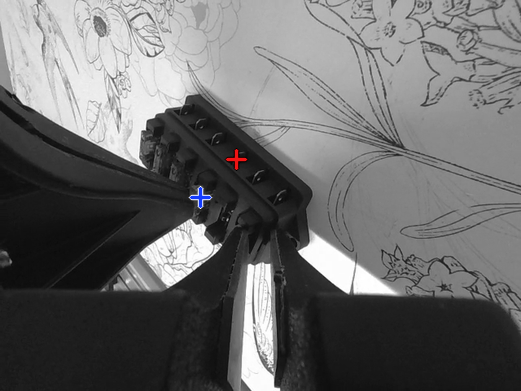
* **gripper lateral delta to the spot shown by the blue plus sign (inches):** left: 1
